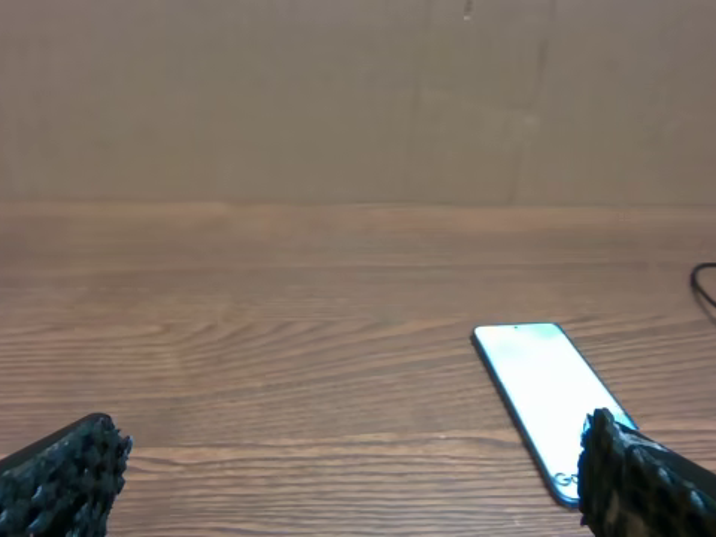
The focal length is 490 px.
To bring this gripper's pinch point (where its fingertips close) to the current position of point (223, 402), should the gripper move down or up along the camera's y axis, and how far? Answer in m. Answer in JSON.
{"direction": "down", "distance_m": 0.056}

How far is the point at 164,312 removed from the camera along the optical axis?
0.41 metres

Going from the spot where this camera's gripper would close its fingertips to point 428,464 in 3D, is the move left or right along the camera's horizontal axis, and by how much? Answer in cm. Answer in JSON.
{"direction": "right", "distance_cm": 4.3}

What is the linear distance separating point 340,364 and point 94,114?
16.68 inches

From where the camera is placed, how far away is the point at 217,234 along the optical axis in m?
0.53

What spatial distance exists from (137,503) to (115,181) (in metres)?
0.44

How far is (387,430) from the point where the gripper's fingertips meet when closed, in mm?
227

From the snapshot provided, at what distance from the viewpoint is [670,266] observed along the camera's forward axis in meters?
0.52

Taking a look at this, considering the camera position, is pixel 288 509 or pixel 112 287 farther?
pixel 112 287

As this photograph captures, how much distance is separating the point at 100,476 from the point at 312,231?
466 mm

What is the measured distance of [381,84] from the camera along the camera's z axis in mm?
565

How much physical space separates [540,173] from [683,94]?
19.7 cm

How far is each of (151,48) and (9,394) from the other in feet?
1.25

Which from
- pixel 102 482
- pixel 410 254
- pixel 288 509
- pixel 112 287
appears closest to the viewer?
pixel 102 482

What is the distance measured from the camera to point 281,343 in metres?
0.38

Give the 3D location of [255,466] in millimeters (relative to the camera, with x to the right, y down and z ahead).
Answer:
(-60, 116, 282)

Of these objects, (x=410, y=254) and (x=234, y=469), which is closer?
(x=234, y=469)

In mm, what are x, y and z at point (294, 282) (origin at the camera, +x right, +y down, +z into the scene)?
(-59, 13, 456)

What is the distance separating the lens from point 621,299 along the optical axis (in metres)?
0.46

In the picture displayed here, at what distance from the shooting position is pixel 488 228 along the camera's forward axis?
57.9 centimetres

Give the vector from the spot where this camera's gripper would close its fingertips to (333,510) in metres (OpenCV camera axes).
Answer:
(-0.012, 0.097, 0.166)

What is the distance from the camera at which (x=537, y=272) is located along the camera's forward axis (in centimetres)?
49.6

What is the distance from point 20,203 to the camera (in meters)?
0.58

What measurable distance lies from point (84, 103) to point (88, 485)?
0.57m

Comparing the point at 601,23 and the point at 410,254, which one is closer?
the point at 410,254

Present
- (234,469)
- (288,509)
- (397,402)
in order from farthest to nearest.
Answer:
(397,402) → (234,469) → (288,509)

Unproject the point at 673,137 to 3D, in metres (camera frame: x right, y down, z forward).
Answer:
(0.417, -0.173, 0.635)
